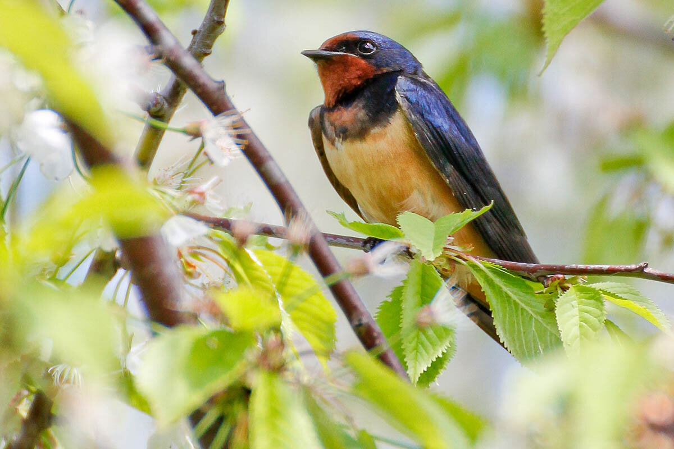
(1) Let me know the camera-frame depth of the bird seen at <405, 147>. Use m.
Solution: 0.445 metres
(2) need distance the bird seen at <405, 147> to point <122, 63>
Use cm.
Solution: 18.1 centimetres
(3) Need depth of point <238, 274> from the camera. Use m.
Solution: 0.288 metres
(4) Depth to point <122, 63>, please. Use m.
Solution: 0.280 metres
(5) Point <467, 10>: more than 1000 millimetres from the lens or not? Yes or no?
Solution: No
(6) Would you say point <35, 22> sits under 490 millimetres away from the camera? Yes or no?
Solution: Yes
